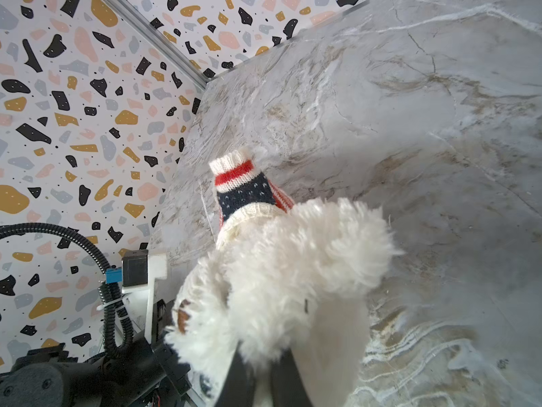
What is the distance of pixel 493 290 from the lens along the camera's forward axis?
0.713ft

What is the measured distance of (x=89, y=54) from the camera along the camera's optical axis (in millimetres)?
585

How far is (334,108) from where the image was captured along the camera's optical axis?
0.40 metres

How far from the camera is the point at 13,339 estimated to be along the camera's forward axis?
507 millimetres

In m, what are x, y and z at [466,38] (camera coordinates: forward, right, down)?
(0.307, 0.254, -0.201)

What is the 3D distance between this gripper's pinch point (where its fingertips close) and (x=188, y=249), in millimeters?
468

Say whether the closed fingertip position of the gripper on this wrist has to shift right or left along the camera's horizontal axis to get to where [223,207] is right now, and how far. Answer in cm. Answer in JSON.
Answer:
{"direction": "left", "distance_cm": 3.4}

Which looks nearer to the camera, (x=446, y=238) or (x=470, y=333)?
(x=470, y=333)

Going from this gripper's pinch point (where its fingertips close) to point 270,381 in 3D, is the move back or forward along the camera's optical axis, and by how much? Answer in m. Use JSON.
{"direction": "back", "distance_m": 0.026}

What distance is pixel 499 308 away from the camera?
0.695 ft

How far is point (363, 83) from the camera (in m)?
0.38

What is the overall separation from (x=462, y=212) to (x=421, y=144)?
0.09m

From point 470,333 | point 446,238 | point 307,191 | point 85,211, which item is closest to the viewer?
point 470,333

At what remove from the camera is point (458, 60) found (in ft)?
0.99

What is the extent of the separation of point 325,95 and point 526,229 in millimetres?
320

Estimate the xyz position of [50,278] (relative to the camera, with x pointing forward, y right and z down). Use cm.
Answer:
(55.0, -54.8, 17.5)

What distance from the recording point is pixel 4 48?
479mm

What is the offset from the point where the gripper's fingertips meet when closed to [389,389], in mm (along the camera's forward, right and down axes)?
(143, 124, 125)

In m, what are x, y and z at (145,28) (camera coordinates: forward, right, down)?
(0.659, -0.371, -0.483)

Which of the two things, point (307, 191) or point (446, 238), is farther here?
point (307, 191)

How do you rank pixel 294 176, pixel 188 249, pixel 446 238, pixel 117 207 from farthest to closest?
pixel 117 207 > pixel 188 249 > pixel 294 176 > pixel 446 238

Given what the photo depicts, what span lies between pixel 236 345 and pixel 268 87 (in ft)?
1.83

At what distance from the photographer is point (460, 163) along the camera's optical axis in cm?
26.5

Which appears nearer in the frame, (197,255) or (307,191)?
(307,191)

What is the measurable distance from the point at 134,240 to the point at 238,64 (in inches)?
23.64

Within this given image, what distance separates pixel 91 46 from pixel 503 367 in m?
0.93

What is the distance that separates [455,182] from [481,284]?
0.327ft
